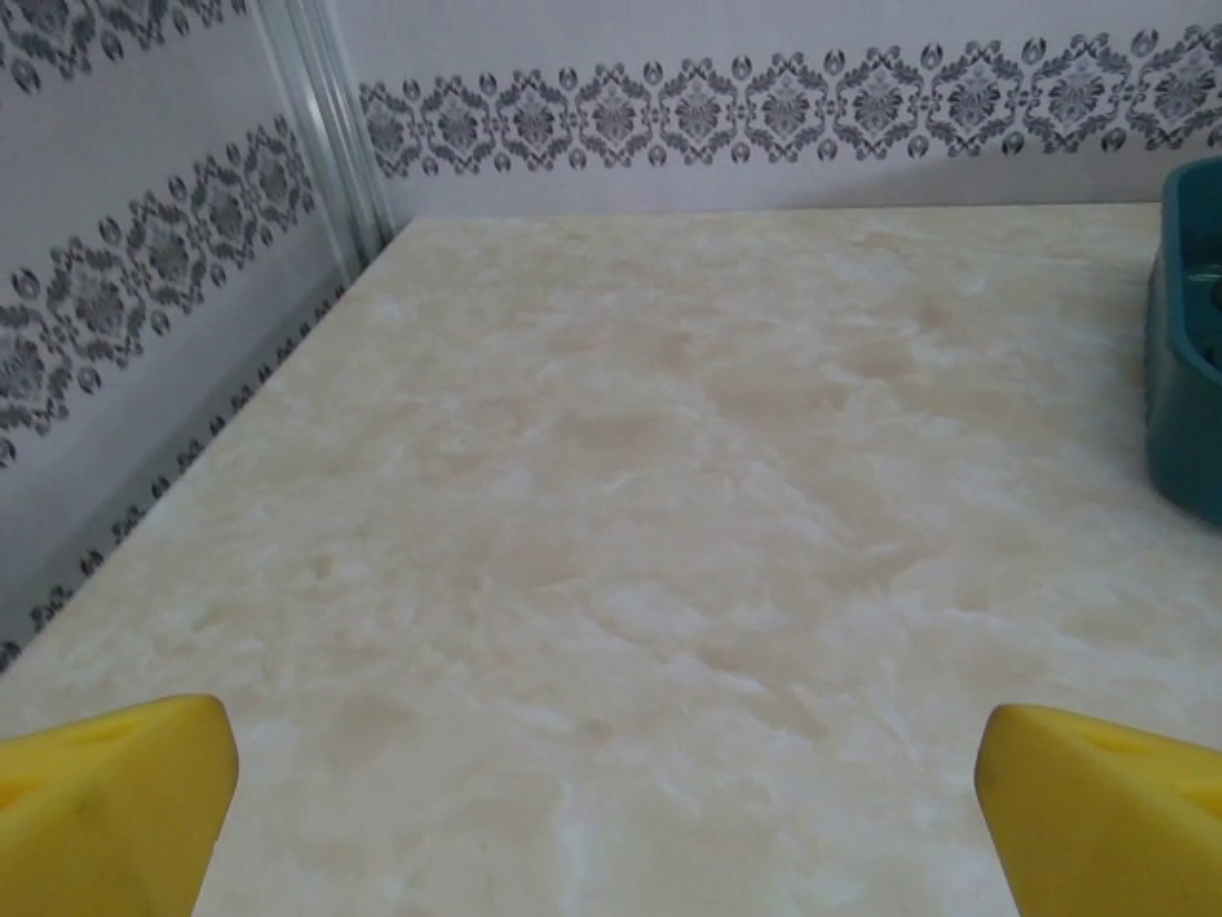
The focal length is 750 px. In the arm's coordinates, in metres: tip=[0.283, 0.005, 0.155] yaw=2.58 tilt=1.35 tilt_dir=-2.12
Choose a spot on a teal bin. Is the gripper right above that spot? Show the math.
Teal bin: at (1194, 428)
Spot straight below the gripper: below the image
Offset right in the image ≈ 0.209 m
Offset up in the image ≈ 0.169 m
Image right, in the arm's axes = (cos(yaw), sin(yaw)) = (cos(2.58), sin(2.58)) = (-0.846, 0.533)
Image up, in the arm's axes = (-sin(yaw), cos(yaw)) = (-0.533, -0.846)
Move = offset right × image right + offset up × image up = 0.209 × (-0.846, 0.533) + 0.169 × (-0.533, -0.846) = (-0.267, -0.032) m
New position = tip + move = (0.283, 0.005) + (-0.267, -0.032) = (0.016, -0.027) m
Length of the move = √((-0.267)² + (-0.032)²) = 0.269 m
Lined up (within 0.02 m)? 0.269 ≥ 0.02, so no
